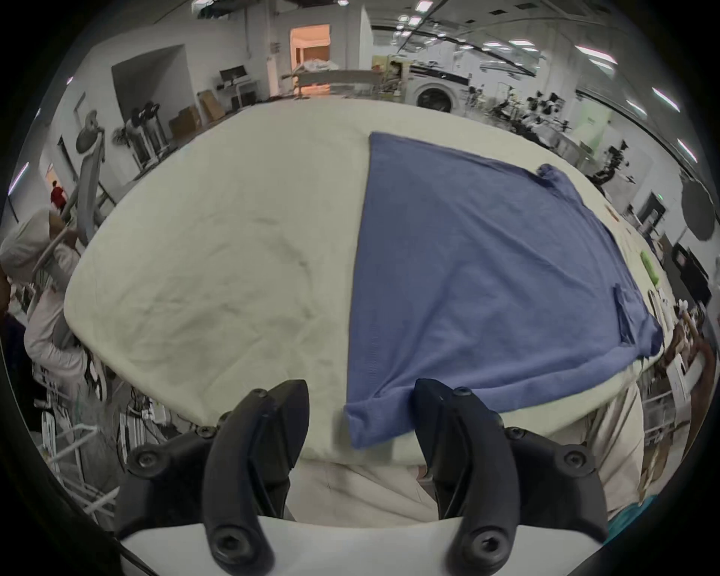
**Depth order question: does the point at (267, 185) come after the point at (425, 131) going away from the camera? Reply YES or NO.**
NO

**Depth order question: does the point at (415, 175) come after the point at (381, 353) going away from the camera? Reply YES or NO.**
YES

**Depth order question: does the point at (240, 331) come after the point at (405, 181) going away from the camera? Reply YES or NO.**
NO

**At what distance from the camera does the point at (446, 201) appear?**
253 millimeters

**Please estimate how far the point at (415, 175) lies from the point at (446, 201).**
69 millimeters

